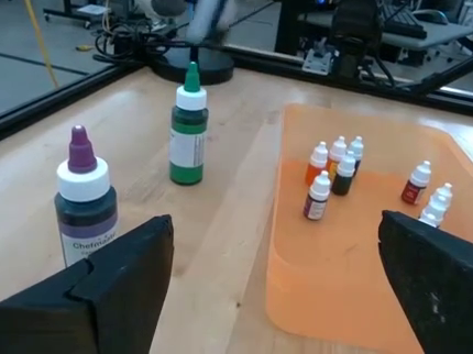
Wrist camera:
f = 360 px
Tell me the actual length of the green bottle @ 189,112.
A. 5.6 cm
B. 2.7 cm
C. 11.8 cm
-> C.
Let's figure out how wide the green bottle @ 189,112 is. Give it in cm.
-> 3.2 cm
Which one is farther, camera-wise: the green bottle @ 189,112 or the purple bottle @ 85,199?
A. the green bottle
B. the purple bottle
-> A.
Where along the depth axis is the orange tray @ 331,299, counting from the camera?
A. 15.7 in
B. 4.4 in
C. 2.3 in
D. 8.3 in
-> D.
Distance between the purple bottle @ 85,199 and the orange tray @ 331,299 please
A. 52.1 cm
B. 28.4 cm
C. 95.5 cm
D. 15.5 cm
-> D.
